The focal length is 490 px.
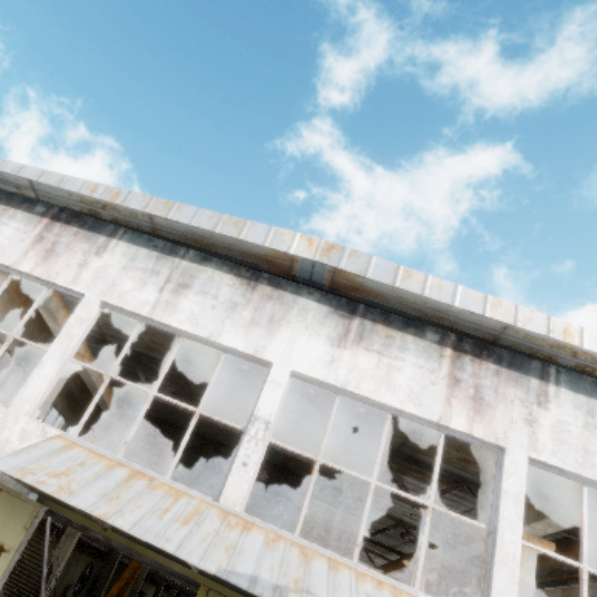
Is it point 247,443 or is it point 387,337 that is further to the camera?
point 387,337

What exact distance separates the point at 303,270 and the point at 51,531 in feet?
68.9

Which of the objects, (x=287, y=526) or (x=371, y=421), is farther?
(x=287, y=526)

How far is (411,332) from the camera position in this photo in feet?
32.8

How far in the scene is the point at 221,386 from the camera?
54.2ft

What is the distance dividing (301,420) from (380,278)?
8555 millimetres

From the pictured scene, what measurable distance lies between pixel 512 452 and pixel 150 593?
182ft

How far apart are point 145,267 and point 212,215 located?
5.92 feet

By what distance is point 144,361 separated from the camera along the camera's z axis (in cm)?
1734

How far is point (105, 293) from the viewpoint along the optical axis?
9.69 meters

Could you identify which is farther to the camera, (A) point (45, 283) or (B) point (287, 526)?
(B) point (287, 526)

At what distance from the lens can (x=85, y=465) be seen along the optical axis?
23.9ft

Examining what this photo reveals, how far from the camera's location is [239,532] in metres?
7.18

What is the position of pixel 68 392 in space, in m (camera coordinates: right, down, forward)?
(-9.85, 4.03, 19.98)

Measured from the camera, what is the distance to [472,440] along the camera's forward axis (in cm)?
912

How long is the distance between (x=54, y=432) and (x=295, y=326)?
480cm

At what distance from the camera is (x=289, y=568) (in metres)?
6.77

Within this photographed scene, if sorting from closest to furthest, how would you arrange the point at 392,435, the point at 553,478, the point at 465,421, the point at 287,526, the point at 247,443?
the point at 247,443 → the point at 465,421 → the point at 553,478 → the point at 392,435 → the point at 287,526

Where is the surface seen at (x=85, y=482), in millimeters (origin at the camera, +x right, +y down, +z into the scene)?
(-3068, 2633, 6784)

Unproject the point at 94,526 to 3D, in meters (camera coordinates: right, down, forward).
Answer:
(-3.19, 3.56, 7.41)

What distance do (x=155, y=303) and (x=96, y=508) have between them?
4.38 m

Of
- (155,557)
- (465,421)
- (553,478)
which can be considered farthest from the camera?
(553,478)

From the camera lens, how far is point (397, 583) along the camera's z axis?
761cm
